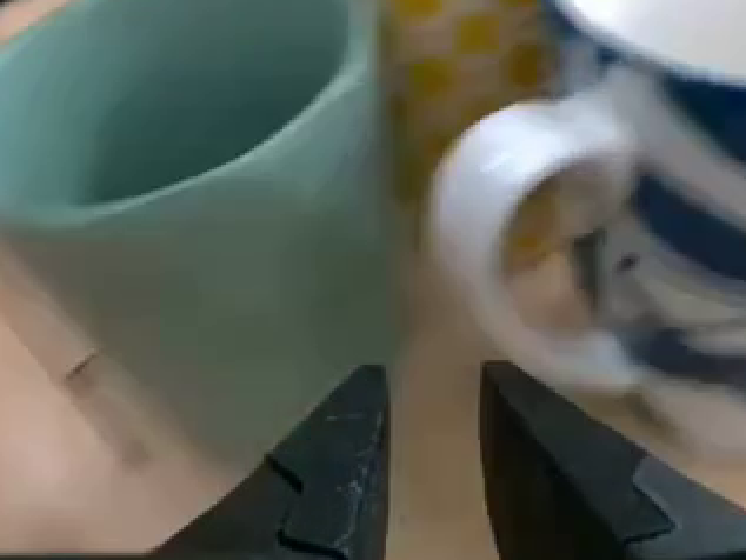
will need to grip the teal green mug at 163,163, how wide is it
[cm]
10.6 cm.
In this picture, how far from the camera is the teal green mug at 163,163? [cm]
19.6 cm.
